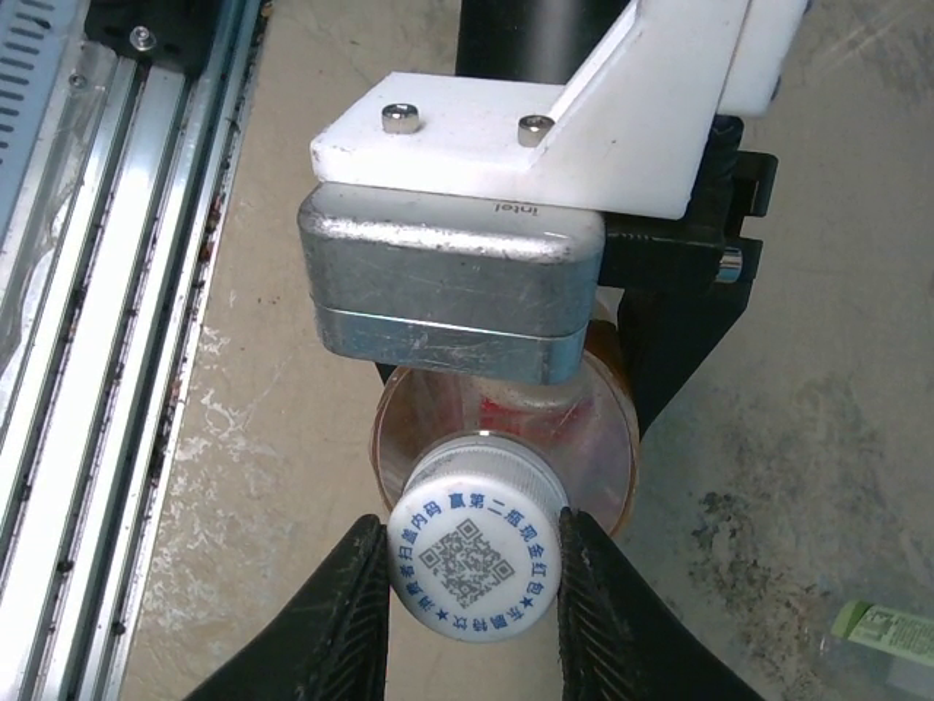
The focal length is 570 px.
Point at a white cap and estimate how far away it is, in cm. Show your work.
Location: (475, 551)
Endpoints: (465, 639), (484, 436)
Size in the image = √((484 - 465)² + (639 - 436)²) = 204 px
Actual size ≈ 3.4 cm
Distance = focal length · actual size / size in the image = 570 · 3.4 / 204 = 9.5 cm
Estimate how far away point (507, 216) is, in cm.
7.3
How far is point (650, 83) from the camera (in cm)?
6.5
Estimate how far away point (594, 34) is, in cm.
12.5
